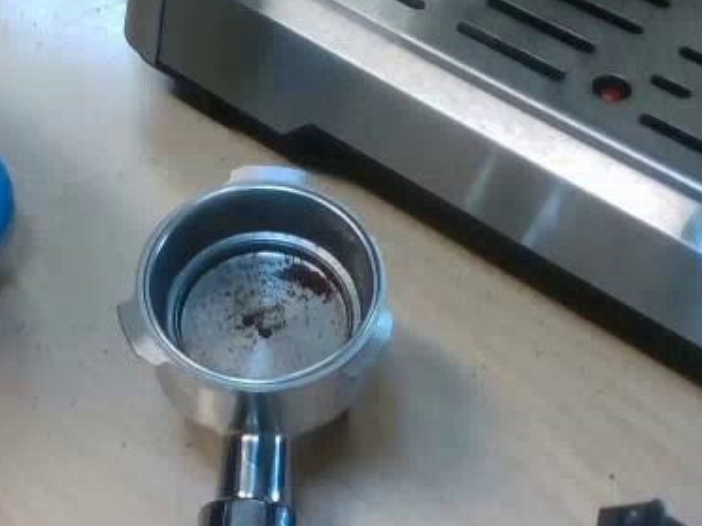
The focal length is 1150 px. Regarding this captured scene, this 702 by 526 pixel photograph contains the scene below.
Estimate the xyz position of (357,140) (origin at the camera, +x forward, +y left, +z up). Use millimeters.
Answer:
(355, -2, 37)

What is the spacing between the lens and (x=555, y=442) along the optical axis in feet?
1.059

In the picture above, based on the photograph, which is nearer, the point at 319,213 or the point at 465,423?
the point at 319,213

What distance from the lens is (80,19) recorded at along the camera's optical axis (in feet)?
1.421

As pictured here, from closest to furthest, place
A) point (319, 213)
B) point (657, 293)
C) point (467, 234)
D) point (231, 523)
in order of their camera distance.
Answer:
point (231, 523) → point (319, 213) → point (657, 293) → point (467, 234)

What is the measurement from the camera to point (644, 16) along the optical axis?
1.156 feet

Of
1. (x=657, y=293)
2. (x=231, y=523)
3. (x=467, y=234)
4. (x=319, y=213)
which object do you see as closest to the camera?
(x=231, y=523)

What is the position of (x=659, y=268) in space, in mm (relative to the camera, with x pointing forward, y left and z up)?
(312, -81, -2)

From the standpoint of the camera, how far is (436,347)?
1.123ft

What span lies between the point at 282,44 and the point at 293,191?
0.273 ft

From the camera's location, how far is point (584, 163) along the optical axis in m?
0.318

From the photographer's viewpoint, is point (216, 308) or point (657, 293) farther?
point (657, 293)

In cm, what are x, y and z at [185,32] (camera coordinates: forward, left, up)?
(37.7, 5.3, 7.4)

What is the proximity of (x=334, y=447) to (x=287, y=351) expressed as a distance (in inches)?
1.82

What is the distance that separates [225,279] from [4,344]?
8.5 cm

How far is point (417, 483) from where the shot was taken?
313 mm

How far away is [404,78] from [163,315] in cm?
10.8

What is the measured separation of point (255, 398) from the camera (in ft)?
0.875

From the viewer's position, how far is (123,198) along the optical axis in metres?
0.376

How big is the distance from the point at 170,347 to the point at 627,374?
0.142m

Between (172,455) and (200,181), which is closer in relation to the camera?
(172,455)

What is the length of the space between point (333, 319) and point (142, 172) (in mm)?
123

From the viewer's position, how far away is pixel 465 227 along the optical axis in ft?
1.225
